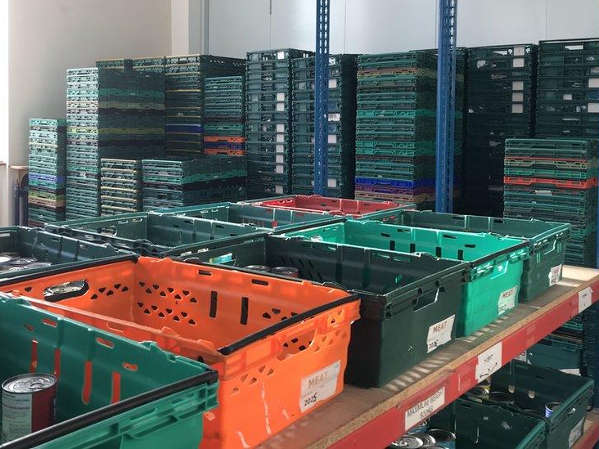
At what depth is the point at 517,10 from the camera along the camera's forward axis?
7.95 m

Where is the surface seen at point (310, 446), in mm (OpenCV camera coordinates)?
(25, 514, 1695)

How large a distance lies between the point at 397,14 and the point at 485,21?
3.80 ft

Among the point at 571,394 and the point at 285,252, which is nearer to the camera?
the point at 285,252

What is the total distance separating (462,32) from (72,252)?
6675 mm

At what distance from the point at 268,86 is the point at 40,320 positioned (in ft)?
21.0

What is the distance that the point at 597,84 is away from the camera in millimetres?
6125

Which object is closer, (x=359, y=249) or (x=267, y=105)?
(x=359, y=249)

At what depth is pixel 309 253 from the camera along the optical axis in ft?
9.27

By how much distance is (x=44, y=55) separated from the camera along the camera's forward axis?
9516mm

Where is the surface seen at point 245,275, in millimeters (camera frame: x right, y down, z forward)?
(-160, 149, 2146)

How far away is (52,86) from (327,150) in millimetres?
4619

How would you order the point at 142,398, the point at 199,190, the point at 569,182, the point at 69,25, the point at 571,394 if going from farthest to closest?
the point at 69,25 > the point at 199,190 > the point at 569,182 > the point at 571,394 > the point at 142,398

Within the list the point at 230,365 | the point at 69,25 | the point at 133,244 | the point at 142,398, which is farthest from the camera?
the point at 69,25

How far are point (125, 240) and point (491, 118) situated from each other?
16.6ft

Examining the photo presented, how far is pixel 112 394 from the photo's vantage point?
1.49 meters

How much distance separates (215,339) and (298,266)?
74 cm

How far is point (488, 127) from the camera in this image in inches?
276

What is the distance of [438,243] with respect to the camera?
3265mm

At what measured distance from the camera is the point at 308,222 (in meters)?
3.46

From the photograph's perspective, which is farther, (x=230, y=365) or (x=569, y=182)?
(x=569, y=182)

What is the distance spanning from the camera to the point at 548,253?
10.8 ft

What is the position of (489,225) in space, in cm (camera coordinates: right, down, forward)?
(96, 0, 373)
